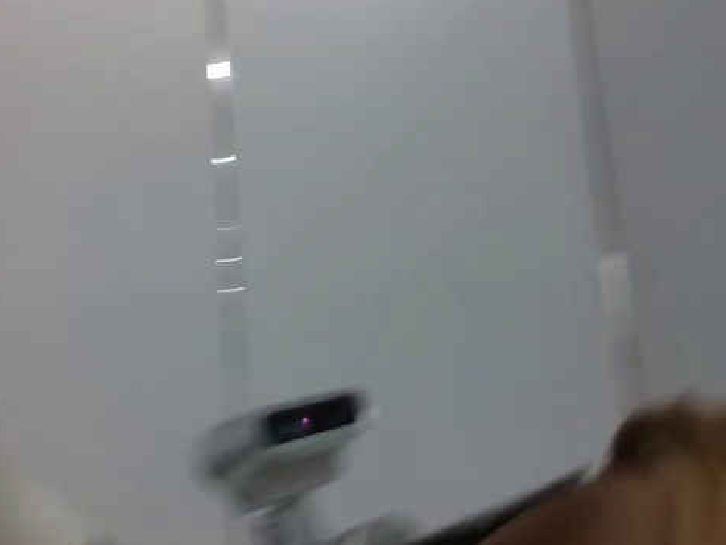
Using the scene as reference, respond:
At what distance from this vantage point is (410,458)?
2.852 feet

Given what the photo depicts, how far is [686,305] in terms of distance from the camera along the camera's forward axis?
35.00 inches

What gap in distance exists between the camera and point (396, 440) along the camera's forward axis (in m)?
0.868

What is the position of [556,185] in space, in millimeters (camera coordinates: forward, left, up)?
(992, -205, 92)

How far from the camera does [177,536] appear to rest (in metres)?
0.772

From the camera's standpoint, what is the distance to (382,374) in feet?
2.873

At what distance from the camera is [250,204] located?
2.823 feet

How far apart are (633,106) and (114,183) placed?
520mm

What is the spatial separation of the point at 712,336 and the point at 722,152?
6.51 inches

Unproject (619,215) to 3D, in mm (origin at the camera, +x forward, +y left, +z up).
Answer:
(991, -271, 61)

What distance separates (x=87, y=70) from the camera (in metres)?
0.827

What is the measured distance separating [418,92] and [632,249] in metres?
0.275

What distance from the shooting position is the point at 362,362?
2.854ft

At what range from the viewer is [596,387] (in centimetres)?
95.9

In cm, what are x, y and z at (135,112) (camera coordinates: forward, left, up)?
(83.5, 20.1, 14.2)

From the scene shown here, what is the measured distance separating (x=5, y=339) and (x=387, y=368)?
33.2cm

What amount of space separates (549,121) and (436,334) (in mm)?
273

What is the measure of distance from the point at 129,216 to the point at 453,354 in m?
0.331
